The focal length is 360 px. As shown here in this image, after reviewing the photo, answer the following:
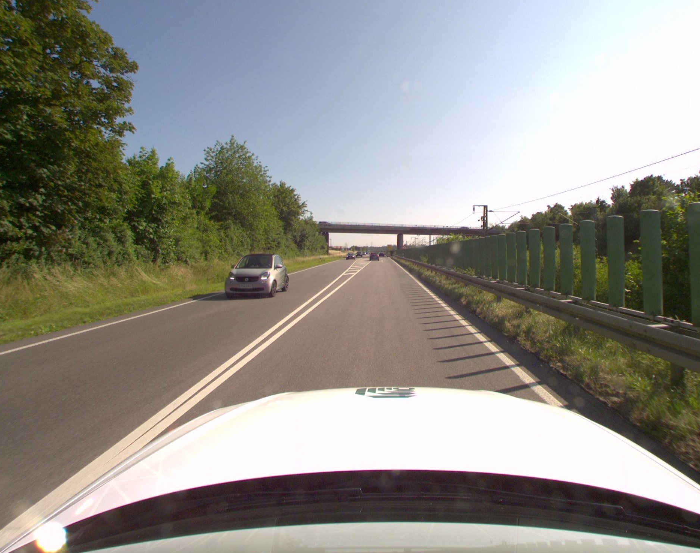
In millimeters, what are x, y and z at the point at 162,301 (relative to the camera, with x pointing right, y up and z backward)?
(-6397, -782, -13285)

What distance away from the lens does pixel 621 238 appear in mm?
4551

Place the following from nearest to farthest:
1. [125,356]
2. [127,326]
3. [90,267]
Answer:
[125,356], [127,326], [90,267]

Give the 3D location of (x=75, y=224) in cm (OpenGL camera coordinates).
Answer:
(-896, 173, -1273)

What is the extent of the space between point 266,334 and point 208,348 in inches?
55.2

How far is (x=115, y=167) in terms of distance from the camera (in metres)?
13.3

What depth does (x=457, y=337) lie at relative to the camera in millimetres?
6532

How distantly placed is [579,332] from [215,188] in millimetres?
25997

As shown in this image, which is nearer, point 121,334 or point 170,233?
point 121,334

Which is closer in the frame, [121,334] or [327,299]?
[121,334]

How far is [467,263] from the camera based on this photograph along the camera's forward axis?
1315 cm

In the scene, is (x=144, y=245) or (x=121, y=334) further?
(x=144, y=245)

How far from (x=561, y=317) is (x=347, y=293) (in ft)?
29.9

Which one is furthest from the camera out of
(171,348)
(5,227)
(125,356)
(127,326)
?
(5,227)

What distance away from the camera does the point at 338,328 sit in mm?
7554

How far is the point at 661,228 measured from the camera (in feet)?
12.6

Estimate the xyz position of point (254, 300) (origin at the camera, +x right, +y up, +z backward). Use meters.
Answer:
(-3.12, -0.75, -12.51)

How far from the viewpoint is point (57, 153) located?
11463mm

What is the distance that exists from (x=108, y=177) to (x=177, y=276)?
21.0 feet

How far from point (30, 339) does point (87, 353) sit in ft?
7.82

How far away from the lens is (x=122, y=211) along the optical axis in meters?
15.8

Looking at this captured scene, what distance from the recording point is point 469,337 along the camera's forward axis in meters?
6.52

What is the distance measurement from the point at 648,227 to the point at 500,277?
5408 millimetres
